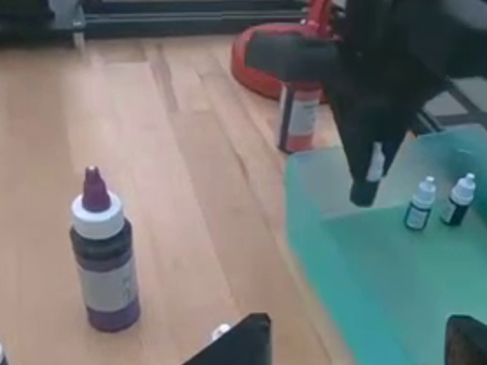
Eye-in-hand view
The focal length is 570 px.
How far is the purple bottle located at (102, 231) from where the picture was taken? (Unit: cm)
31.5
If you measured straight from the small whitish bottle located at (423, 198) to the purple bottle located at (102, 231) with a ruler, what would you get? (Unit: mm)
257
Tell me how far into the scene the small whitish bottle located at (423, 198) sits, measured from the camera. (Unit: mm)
461
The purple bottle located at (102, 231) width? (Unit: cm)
3.2
